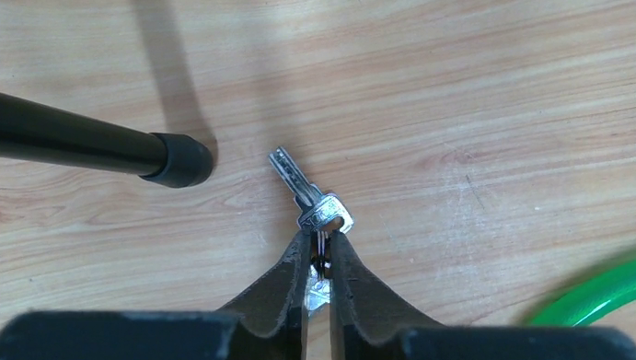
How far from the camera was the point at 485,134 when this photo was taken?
0.145 meters

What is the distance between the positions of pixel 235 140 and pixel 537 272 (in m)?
0.127

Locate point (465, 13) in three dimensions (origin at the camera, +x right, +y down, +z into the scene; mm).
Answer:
(51, -58, 139)

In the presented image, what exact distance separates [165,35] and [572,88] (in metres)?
0.147

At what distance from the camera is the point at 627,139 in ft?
0.468

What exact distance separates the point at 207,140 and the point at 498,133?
0.107m

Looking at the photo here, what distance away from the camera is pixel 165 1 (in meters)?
0.143

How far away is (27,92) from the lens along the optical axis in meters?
0.150

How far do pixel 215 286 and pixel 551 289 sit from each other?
132 mm

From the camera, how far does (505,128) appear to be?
0.473 ft

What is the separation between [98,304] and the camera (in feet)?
0.527

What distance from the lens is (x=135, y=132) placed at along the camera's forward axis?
11.4 cm

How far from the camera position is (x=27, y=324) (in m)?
0.035

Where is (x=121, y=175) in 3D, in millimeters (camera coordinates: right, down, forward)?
(-75, -2, 153)

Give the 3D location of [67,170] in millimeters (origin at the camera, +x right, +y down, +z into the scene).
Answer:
(-96, -3, 153)

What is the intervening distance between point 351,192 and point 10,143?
4.03 inches

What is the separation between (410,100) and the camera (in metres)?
0.144

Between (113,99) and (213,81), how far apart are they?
1.51 inches
